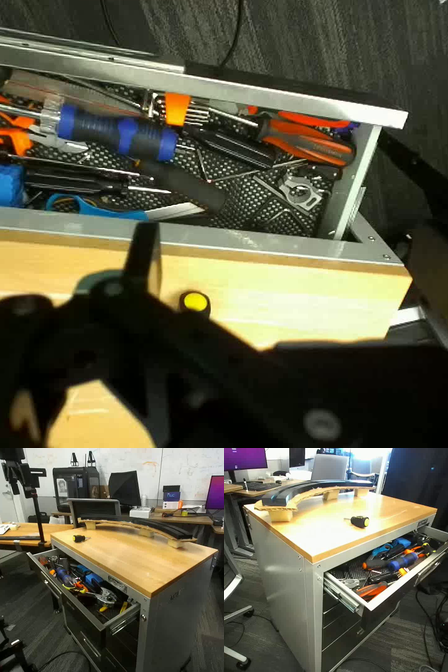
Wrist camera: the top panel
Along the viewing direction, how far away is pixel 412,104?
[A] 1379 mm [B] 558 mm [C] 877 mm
A
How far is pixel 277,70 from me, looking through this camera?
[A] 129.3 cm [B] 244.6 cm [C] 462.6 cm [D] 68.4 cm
A
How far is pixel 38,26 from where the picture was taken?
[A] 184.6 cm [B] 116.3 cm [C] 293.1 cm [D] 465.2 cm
B
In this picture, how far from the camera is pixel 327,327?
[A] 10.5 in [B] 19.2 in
B
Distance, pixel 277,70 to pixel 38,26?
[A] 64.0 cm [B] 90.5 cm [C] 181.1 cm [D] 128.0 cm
A
